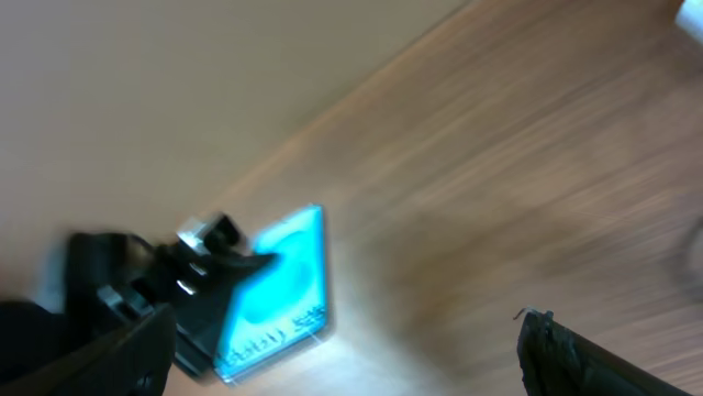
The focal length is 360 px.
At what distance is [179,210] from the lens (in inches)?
29.28

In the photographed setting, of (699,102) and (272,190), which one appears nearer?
(699,102)

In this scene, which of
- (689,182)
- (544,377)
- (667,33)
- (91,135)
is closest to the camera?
(544,377)

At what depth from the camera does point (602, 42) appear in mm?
427

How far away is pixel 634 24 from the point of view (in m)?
0.415

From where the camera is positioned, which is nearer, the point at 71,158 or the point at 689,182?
the point at 689,182

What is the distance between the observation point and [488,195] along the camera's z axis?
44.4 cm

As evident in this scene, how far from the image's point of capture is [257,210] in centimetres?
65.2

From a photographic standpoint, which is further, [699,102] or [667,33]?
[667,33]

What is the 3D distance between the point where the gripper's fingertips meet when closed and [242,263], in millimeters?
182

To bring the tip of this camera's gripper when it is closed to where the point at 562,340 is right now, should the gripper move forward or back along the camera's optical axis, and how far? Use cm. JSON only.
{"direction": "back", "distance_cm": 1.8}

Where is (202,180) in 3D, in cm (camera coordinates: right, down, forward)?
(-28.3, -3.1, 69.3)

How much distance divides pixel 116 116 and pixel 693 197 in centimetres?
70.6

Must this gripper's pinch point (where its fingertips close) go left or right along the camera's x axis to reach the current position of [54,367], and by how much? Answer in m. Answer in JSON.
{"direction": "left", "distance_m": 0.052}

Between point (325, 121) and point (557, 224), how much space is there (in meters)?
0.397

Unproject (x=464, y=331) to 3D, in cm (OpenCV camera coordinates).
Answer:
(13.4, 15.6, 41.1)

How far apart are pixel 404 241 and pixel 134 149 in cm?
45.8

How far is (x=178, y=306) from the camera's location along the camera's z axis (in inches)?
9.69

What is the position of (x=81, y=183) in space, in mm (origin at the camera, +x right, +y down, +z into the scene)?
(-452, -24, 599)

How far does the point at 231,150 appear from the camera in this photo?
65.2 cm

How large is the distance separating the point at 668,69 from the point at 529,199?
0.647 ft

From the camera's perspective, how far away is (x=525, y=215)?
41.4cm

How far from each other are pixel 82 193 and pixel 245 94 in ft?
1.130

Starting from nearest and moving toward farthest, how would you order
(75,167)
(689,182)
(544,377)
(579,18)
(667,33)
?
(544,377), (689,182), (667,33), (579,18), (75,167)

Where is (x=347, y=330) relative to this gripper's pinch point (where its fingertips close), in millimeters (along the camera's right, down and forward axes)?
(0, 148, 393)

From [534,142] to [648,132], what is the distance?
10.9 cm

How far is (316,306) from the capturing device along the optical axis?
188 mm
